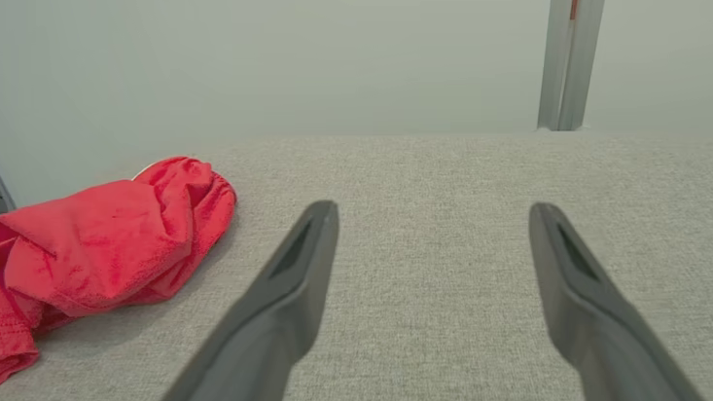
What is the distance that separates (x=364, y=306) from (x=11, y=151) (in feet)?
2.947

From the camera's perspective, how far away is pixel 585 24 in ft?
2.171

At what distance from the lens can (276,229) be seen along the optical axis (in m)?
0.343

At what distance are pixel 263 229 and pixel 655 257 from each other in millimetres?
259

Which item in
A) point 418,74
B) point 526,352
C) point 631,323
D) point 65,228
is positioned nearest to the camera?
point 631,323

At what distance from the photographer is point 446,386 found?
221mm

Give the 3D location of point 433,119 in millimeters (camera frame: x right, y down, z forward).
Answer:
(129, -136, 774)

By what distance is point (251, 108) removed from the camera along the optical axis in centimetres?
80.5

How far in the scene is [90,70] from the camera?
31.72 inches

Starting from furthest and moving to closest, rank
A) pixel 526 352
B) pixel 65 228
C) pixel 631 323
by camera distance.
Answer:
pixel 65 228 > pixel 526 352 > pixel 631 323

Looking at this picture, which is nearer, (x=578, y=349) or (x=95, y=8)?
(x=578, y=349)

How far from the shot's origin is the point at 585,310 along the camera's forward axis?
75mm

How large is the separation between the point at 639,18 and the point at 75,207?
0.729 meters

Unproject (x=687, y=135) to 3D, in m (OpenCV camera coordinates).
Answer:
(0.320, -0.063, 0.419)

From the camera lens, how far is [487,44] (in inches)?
27.48

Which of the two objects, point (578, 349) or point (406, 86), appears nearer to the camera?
point (578, 349)

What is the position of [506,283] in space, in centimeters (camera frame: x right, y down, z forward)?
(8.7, 4.8, 26.9)

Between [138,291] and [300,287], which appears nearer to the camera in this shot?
[300,287]

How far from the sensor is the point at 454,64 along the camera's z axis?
0.721m

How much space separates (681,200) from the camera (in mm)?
318

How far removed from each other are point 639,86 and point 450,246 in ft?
1.942

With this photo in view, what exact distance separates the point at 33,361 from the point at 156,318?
63 mm

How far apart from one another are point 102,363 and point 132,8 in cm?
63.9
